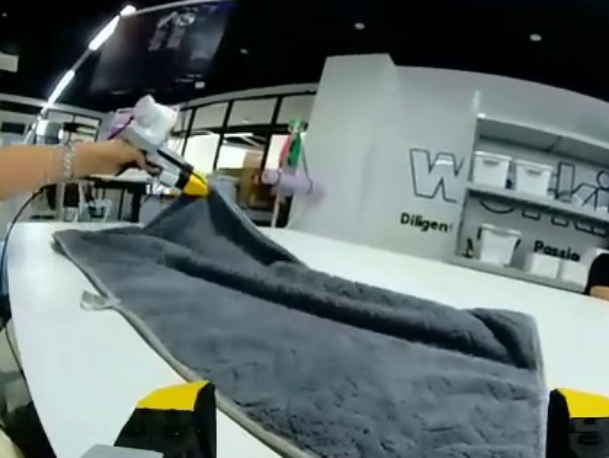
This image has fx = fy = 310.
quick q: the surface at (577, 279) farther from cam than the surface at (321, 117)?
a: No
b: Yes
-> a: No
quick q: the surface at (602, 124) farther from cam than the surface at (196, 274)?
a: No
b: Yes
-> b: Yes
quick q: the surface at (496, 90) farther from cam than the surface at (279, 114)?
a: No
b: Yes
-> a: No
